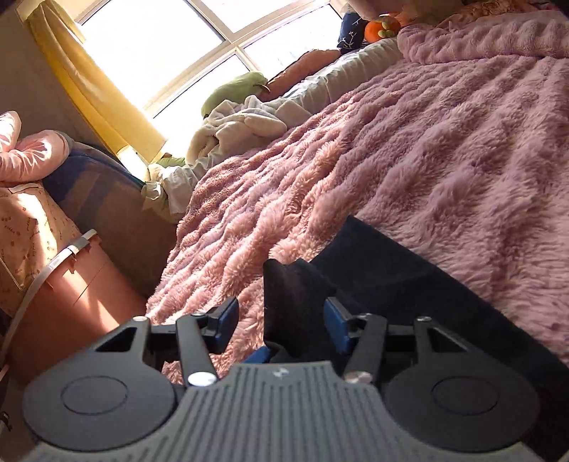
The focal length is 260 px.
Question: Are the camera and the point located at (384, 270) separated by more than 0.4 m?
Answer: No.

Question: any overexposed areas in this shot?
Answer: Yes, the window panes are blown out to white.

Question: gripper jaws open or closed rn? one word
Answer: Open

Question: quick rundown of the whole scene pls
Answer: A gripper is held over a bed covered in a fluffy pink blanket, with a dark piece of fabric lying on it. Behind the bed is a bright window with a yellow curtain and some soft items along the ledge. The view is tilted, and a brownish container with a pink cushiony item above it is on the left.

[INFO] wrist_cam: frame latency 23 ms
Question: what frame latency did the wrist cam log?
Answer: The wrist cam logged a frame latency of 23 ms.

